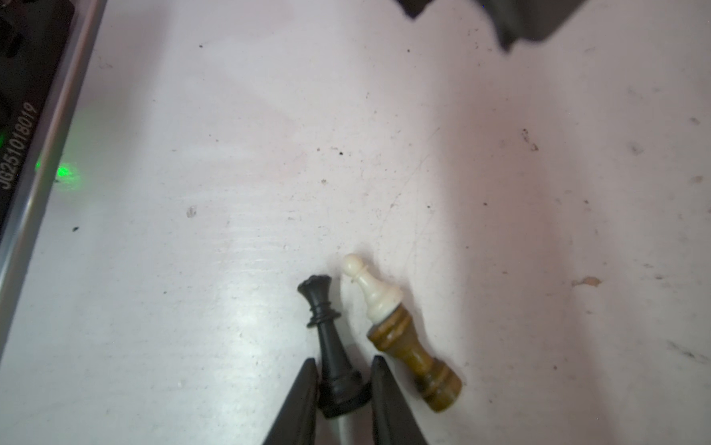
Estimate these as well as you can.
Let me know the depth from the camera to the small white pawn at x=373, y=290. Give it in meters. Around 0.100 meters.
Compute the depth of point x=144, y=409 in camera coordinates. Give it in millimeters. It's 98 millimeters away.
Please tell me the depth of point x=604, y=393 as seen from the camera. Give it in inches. Roughly 3.8 inches.
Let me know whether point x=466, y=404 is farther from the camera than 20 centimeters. nope
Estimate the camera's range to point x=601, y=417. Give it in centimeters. Approximately 9.5 centimeters.
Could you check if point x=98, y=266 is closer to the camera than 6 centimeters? nope
